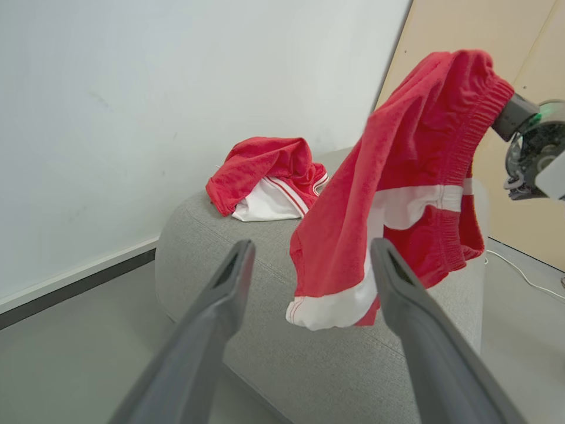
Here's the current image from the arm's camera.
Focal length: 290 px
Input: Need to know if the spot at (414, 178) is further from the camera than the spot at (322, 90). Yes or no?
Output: No
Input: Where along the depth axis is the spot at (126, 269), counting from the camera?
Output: 30.8 inches
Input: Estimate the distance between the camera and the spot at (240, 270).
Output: 3.8 inches
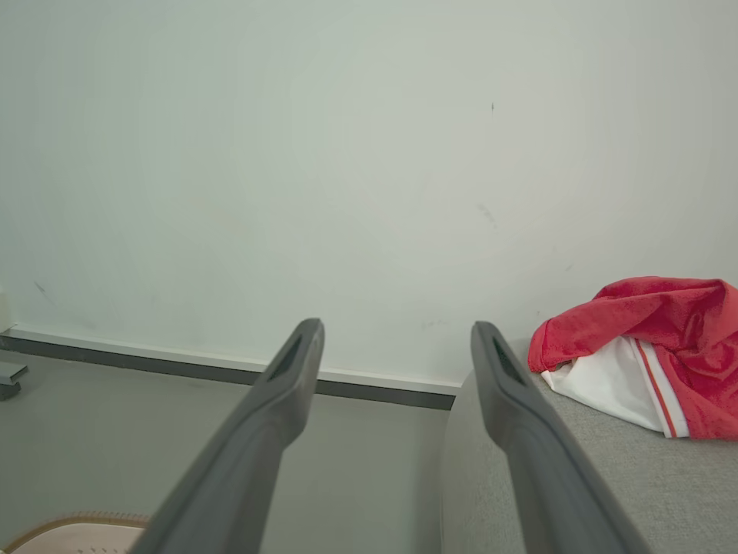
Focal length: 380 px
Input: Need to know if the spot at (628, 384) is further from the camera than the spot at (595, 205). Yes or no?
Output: No
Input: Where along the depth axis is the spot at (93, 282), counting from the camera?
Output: 31.8 inches
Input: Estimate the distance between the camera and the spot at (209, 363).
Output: 32.7 inches
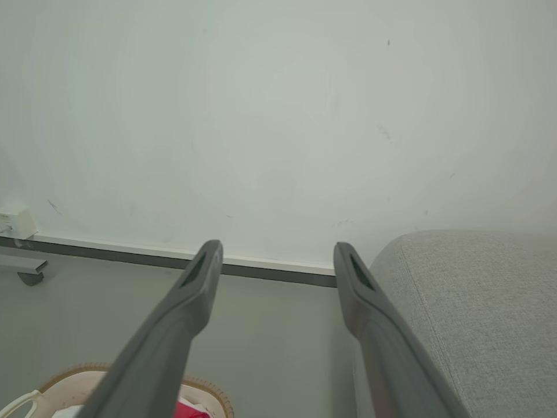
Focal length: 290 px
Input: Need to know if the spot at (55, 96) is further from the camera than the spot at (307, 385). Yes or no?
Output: Yes
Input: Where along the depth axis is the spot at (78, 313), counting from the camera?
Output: 27.4 inches
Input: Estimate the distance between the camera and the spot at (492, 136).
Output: 22.5 inches
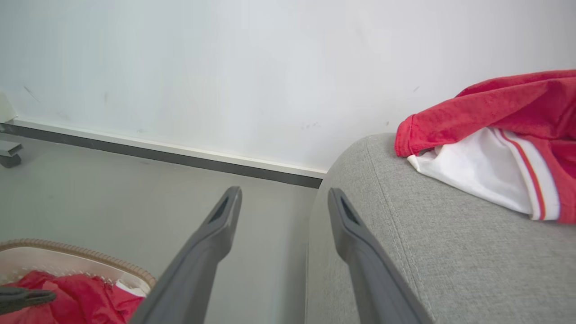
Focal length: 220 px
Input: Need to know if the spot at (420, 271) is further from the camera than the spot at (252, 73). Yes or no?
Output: No
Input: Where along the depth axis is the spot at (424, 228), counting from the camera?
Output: 7.1 inches
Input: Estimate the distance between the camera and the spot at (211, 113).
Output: 23.3 inches
